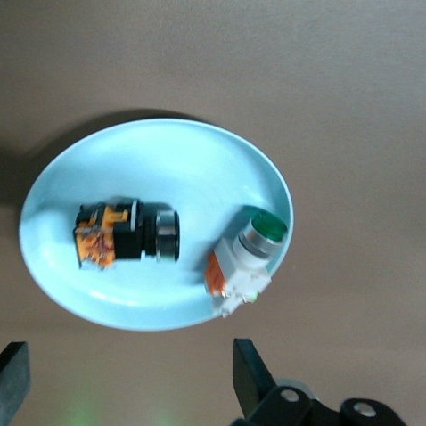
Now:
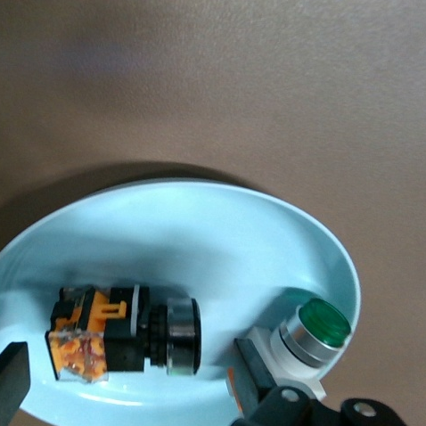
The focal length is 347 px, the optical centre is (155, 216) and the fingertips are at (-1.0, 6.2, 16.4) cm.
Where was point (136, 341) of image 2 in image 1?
[135, 234]
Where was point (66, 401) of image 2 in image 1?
[84, 297]
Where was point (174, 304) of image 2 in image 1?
[161, 214]
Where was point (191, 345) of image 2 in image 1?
[172, 239]
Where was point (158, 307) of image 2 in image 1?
[150, 217]
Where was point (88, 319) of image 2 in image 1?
[101, 222]
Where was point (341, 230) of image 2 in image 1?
[279, 159]
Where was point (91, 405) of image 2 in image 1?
[101, 303]
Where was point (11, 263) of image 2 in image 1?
[46, 185]
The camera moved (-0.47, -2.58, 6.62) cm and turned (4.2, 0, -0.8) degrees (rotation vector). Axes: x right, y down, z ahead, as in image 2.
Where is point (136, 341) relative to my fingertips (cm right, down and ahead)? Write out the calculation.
In image 1: (135, 234)
Lens distortion: small
Corrected for the turn = (135, 234) rotated by (-4.2, 0, 0.8) degrees = (134, 259)
Disparity in y = 259 - 341 = -82 px
Pixels from centre = 259 - 216 = 43 px
Depth = (focal length * move down - pixels from centre * move ahead) / disparity = (347 * (-2.58) - 43 * 6.62) / (-82) = (-895.26 - 284.66) / (-82) = -1179.92 / (-82) = 14.4 cm
Right of the camera = (x - centre x) * depth / focal length = (136 - 155) * 14.4 / 347 = -0.8 cm
Down from the camera = (y - centre y) * depth / focal length = (341 - 216) * 14.4 / 347 = 5.2 cm
Offset = (right, down, depth) - fingertips = (-0.8, 5.2, 14.4) - (-1.0, 6.2, 16.4) = (0.2, -1.0, -2.0) cm
Between the fingers? maybe
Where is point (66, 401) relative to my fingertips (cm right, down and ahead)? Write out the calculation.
In image 1: (84, 297)
Lens distortion: small
Corrected for the turn = (84, 297) rotated by (-4.2, 0, 0.8) degrees = (81, 323)
Disparity in y = 323 - 401 = -78 px
Pixels from centre = 323 - 216 = 107 px
Depth = (focal length * move down - pixels from centre * move ahead) / disparity = (347 * (-2.58) - 107 * 6.62) / (-78) = (-895.26 - 708.34) / (-78) = -1603.6 / (-78) = 20.6 cm
Right of the camera = (x - centre x) * depth / focal length = (66 - 155) * 20.6 / 347 = -5.3 cm
Down from the camera = (y - centre y) * depth / focal length = (401 - 216) * 20.6 / 347 = 11.0 cm
Offset = (right, down, depth) - fingertips = (-5.3, 11.0, 20.6) - (-1.0, 6.2, 16.4) = (-4.3, 4.8, 4.2) cm
Between the fingers? no
